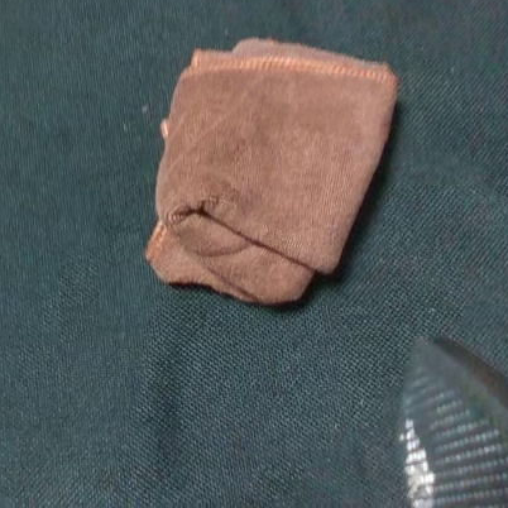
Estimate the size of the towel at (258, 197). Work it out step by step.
Actual size: about 11.3 cm
Endpoints: (235, 296), (294, 45)
Size in the image = sqrt((294 - 235)^2 + (296 - 45)^2) = 258 px
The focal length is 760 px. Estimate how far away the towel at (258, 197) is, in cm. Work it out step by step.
Depth = focal length * actual size / size in the image = 760 * 11.3 / 258 = 33.3 cm
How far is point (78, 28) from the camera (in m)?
0.381
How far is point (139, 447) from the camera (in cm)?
33.5
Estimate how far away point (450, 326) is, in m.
0.341
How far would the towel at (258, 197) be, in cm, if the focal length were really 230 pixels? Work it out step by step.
Depth = focal length * actual size / size in the image = 230 * 11.3 / 258 = 10.1 cm
